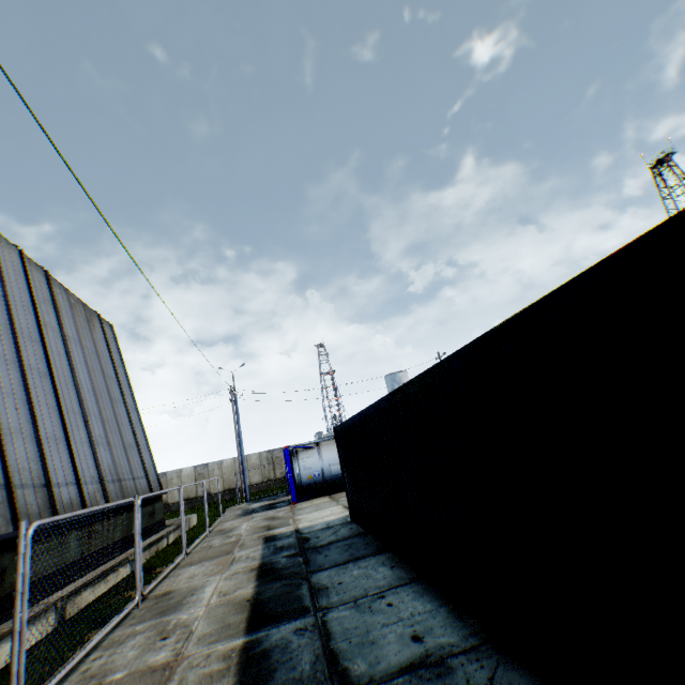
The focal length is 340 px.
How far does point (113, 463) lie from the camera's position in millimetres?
13180

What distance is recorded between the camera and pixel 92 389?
13.8 metres

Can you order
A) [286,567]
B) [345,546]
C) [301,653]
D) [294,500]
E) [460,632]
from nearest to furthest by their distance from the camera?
[460,632] < [301,653] < [286,567] < [345,546] < [294,500]

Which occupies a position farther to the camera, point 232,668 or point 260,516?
point 260,516

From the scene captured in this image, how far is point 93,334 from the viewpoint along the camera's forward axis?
16125mm

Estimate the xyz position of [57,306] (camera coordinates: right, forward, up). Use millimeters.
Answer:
(-11132, 13367, 1399)

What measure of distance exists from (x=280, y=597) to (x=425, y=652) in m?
3.30

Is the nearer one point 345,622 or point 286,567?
point 345,622

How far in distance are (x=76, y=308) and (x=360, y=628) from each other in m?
17.1

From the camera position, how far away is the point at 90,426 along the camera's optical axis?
12.2m

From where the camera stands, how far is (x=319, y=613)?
5.16m

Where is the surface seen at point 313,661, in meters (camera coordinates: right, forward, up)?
(-0.34, 3.99, -3.73)

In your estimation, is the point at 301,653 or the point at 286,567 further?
the point at 286,567

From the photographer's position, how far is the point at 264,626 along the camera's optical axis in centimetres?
513

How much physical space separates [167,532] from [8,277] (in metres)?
11.2

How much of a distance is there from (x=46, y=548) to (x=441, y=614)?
9.48 m

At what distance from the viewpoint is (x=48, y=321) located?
12.5 metres

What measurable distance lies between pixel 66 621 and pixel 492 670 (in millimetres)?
9244

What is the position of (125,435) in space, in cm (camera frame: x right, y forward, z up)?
(-969, 1531, -414)

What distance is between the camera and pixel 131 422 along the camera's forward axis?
1639 centimetres

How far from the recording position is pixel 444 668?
3412 millimetres

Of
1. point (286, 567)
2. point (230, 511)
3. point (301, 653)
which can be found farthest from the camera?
point (230, 511)

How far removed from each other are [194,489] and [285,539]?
1026 inches
